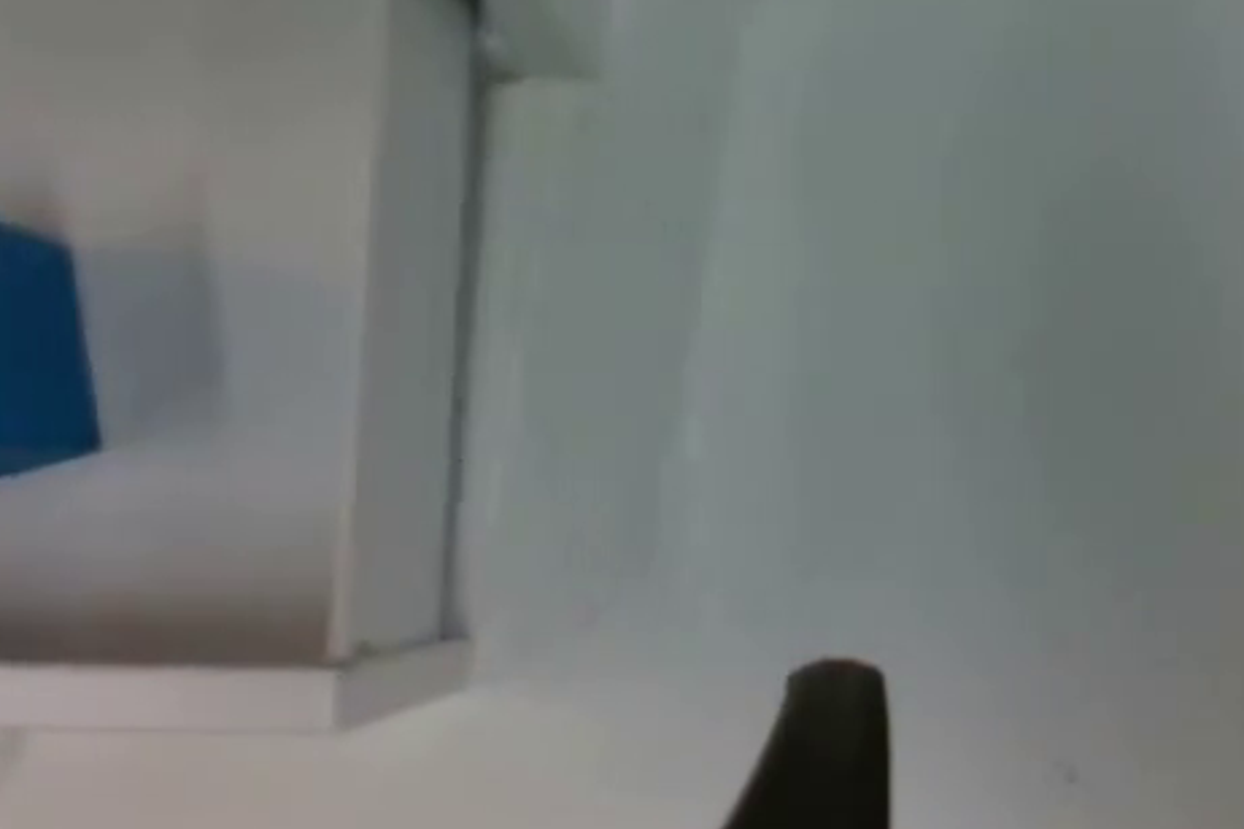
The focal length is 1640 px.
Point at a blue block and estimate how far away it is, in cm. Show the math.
Pixel: (31, 379)
Edge pixels: (33, 236), (33, 468)
Span in the image = 468 − 236 = 232 px
Physical span ≈ 5.5 cm
Distance from the camera = focal length × physical span / span in the image = 1640 × 5.5 / 232 = 38.9 cm
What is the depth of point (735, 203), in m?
0.40
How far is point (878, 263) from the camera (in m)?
0.39
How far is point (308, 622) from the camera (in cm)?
38.0
